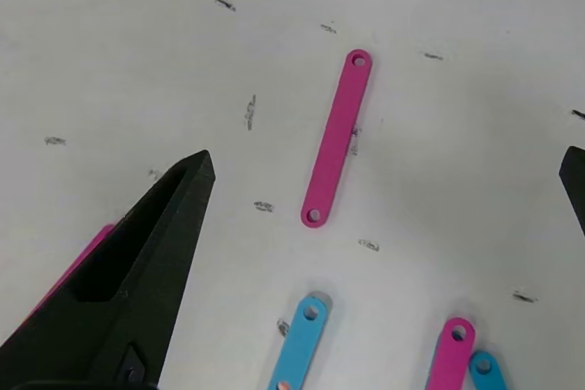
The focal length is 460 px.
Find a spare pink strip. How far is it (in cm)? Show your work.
Pixel: (336, 138)
Edge pixels: (311, 227), (362, 49)
Size in the image = sqrt((362 - 311)^2 + (227 - 49)^2) = 185 px
Actual size: about 12.9 cm
Distance = focal length * actual size / size in the image = 460 * 12.9 / 185 = 32.1 cm
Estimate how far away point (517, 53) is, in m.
0.315
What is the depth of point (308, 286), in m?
0.304
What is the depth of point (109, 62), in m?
0.345
